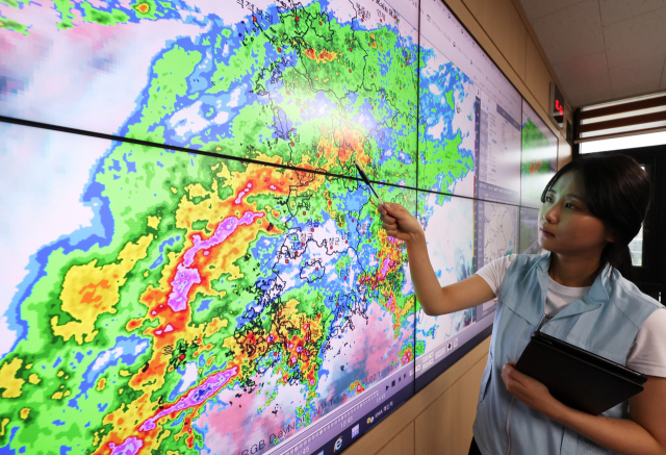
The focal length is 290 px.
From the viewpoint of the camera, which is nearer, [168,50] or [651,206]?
[168,50]

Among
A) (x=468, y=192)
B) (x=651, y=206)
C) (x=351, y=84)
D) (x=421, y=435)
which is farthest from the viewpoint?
(x=651, y=206)

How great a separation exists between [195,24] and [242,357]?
666mm

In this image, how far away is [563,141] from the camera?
3.65 m

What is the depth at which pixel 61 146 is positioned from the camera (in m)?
0.41

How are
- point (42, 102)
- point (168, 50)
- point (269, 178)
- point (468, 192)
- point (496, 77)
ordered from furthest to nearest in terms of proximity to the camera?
point (496, 77)
point (468, 192)
point (269, 178)
point (168, 50)
point (42, 102)

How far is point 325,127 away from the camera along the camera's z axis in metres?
0.79

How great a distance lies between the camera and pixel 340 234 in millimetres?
851

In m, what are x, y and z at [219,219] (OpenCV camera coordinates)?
(-0.23, -0.02, 0.57)

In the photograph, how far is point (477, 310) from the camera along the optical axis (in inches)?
65.0

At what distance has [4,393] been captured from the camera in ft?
1.19

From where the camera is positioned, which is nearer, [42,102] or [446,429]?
[42,102]

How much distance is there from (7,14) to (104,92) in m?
0.12

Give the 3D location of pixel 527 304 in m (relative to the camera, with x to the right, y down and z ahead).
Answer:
(0.63, 0.25, 0.94)

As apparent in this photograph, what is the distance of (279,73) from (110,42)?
331 millimetres

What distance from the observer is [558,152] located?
3.40m

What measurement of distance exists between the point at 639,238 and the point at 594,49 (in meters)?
2.78

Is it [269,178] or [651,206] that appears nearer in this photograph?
[269,178]

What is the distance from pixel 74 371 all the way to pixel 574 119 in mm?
5832

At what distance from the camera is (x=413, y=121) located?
112 cm

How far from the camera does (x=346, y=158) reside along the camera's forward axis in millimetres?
859

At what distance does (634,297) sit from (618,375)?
256 mm

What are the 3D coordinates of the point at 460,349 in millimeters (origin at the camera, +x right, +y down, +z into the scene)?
(667, 637, 1510)
